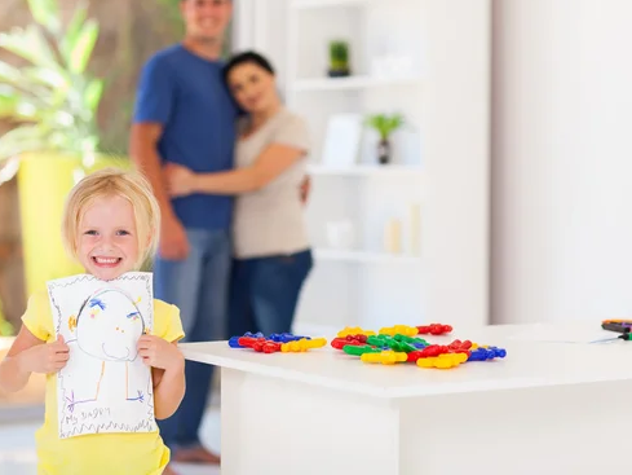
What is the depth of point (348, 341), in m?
2.424
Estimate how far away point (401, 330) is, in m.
2.582
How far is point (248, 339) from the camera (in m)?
2.445
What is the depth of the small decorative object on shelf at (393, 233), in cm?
514.1
